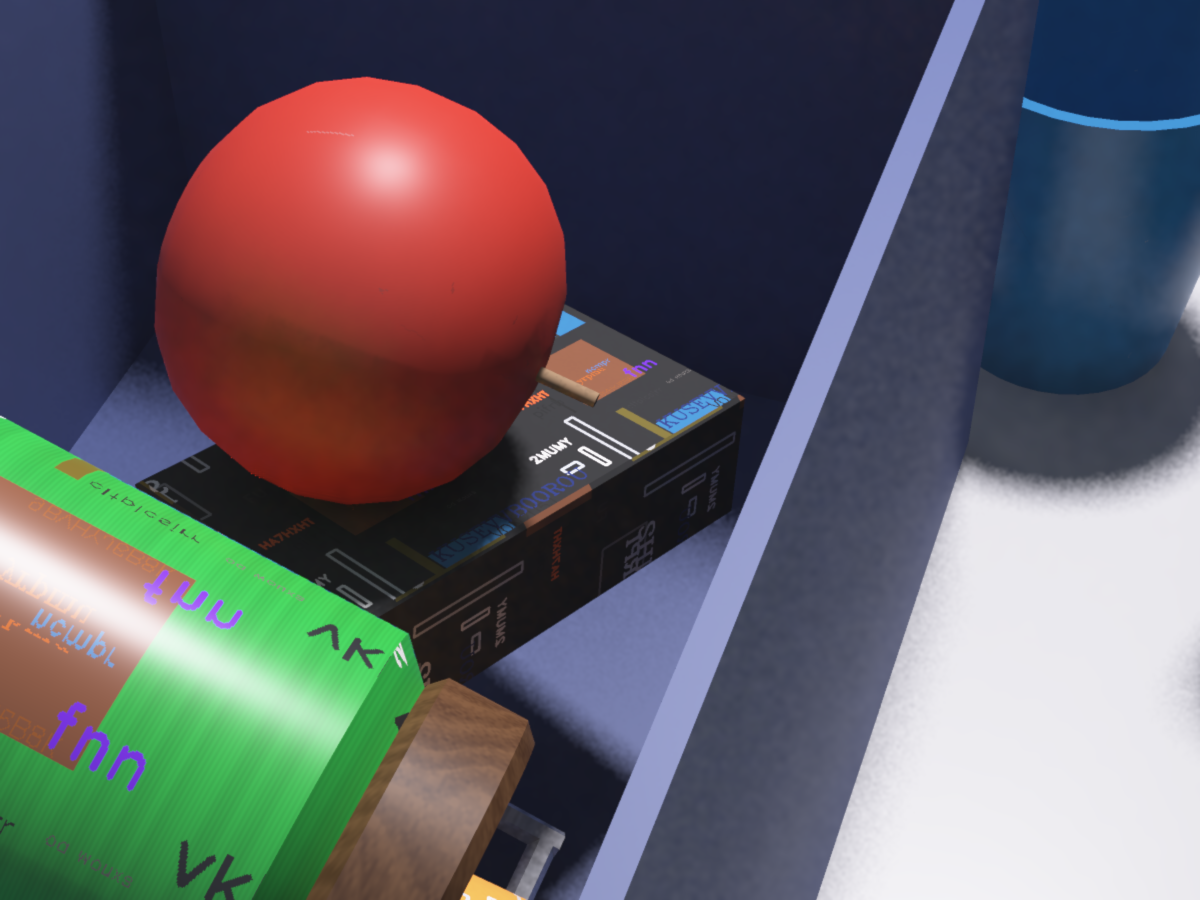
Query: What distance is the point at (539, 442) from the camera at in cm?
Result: 38.0 cm
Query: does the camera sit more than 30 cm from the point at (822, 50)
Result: Yep
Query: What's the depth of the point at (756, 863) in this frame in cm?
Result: 32.8 cm
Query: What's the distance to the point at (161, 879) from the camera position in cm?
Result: 23.6 cm
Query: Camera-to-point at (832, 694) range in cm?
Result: 37.0 cm
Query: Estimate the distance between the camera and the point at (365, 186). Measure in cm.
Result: 32.2 cm
